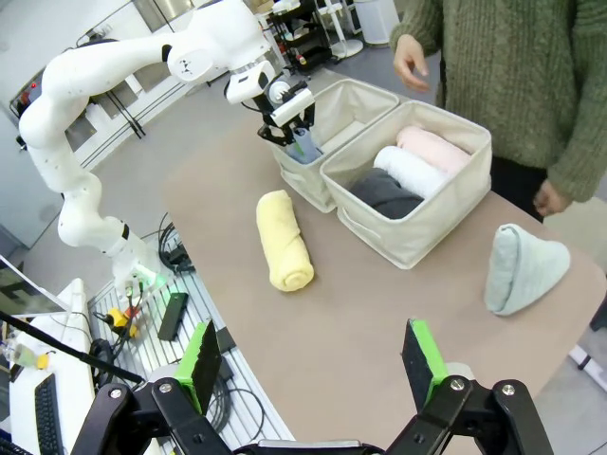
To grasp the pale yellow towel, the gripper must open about 3.0 inches.
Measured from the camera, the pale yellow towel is 24.7 inches away.
